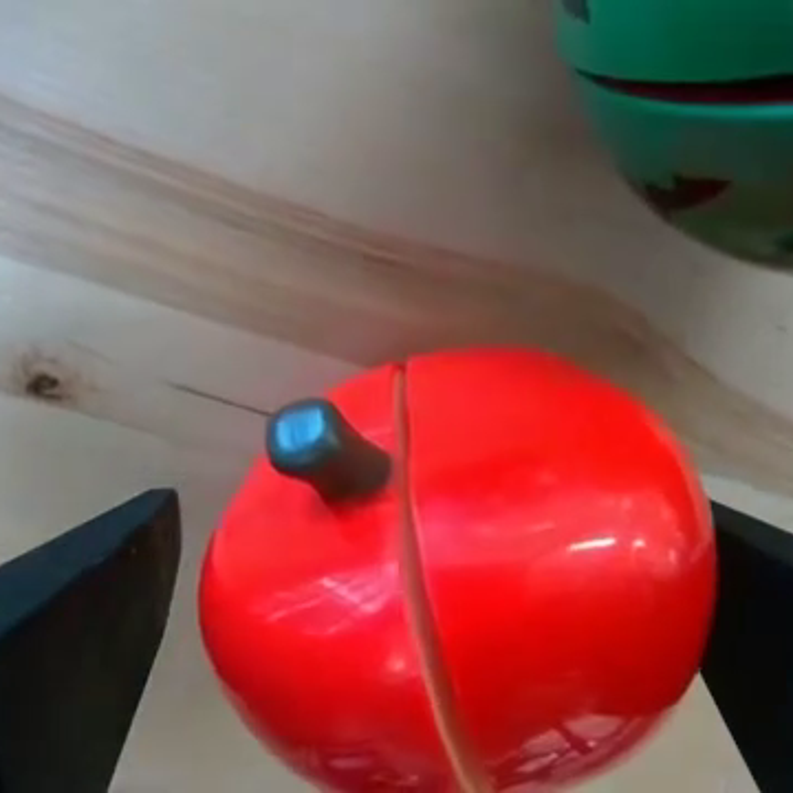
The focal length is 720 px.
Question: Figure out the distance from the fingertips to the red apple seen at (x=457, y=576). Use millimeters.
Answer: 39 mm

